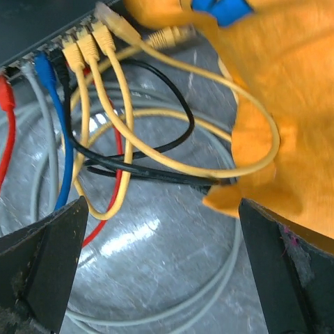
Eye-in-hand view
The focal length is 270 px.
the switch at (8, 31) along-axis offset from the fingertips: 16.7 cm
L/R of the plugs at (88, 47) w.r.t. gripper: left
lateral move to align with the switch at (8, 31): left 13.7 cm
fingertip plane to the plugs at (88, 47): 15.0 cm
